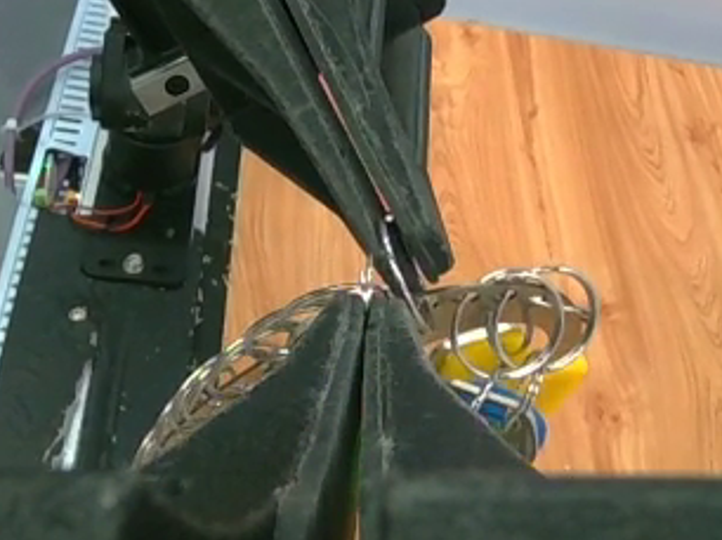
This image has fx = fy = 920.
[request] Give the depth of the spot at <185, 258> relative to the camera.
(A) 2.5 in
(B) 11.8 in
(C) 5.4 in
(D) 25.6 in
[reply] D
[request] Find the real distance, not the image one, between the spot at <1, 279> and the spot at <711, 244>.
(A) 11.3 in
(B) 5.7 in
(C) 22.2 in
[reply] C
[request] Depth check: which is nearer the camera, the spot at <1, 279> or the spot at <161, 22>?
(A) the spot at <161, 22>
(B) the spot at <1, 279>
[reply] A
